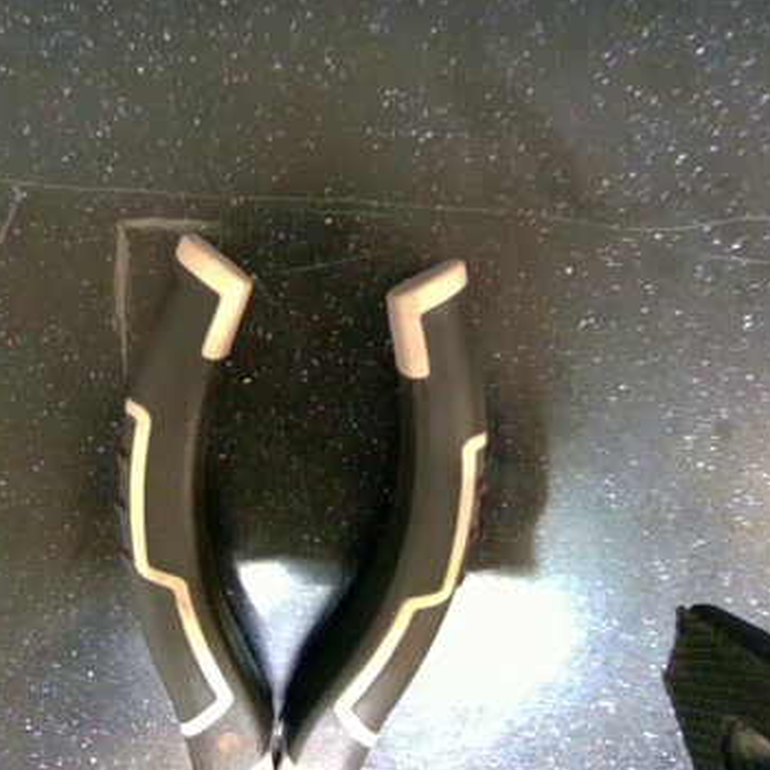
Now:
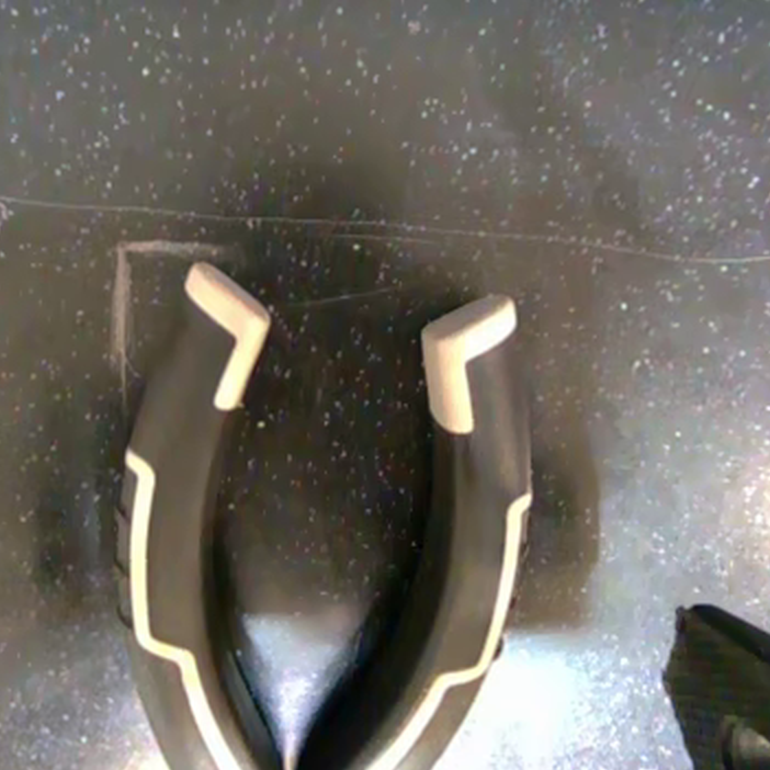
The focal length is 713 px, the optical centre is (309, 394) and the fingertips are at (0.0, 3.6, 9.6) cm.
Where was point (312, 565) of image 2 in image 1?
[295, 510]
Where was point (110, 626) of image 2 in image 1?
[114, 567]
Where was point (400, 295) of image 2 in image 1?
[368, 263]
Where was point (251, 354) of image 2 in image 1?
[234, 311]
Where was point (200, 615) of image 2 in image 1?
[193, 548]
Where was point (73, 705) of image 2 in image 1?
[80, 641]
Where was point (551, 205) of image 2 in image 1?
[500, 181]
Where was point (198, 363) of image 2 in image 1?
[187, 319]
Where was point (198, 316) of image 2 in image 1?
[187, 278]
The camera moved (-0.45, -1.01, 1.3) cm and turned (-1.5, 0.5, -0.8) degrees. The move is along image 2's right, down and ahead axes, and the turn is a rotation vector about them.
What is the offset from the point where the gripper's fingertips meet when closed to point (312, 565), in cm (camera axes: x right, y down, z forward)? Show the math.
Match in image 1: (295, 510)
Lens distortion: small
Without the rotation = (295, 510) rotated by (1.5, -0.5, 0.8) degrees = (287, 491)
Shift in y = 491 - 565 = -74 px
Pixels from centre = 491 - 394 = 97 px
Depth = (focal length · move down - pixels from centre · move ahead) / shift = (713 · (-1.01) - 97 · 1.3) / (-74) = (-720.13 - 126.1) / (-74) = -846.23 / (-74) = 11.4 cm
Right of the camera = (x - centre x) · depth / focal length = (312 - 309) · 11.4 / 713 = 0.0 cm
Down from the camera = (y - centre y) · depth / focal length = (565 - 394) · 11.4 / 713 = 2.7 cm
From the fingertips = (right, down, depth) - fingertips = (0.0, 2.7, 11.4) - (0.0, 3.6, 9.6) = (0.0, -0.9, 1.8) cm
Between the fingers? no
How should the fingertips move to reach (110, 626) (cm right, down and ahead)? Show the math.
Match in image 1: (114, 567)
Lens distortion: small
Without the rotation = (114, 567) rotated by (1.5, -0.5, 0.8) degrees = (106, 545)
Shift in y = 545 - 626 = -81 px
Pixels from centre = 545 - 394 = 151 px
Depth = (focal length · move down - pixels from centre · move ahead) / shift = (713 · (-1.01) - 151 · 1.3) / (-81) = (-720.13 - 196.3) / (-81) = -916.43 / (-81) = 11.3 cm
Right of the camera = (x - centre x) · depth / focal length = (110 - 309) · 11.3 / 713 = -3.2 cm
Down from the camera = (y - centre y) · depth / focal length = (626 - 394) · 11.3 / 713 = 3.7 cm
From the fingertips = (right, down, depth) - fingertips = (-3.2, 3.7, 11.3) - (0.0, 3.6, 9.6) = (-3.2, 0.1, 1.7) cm
Between the fingers? maybe
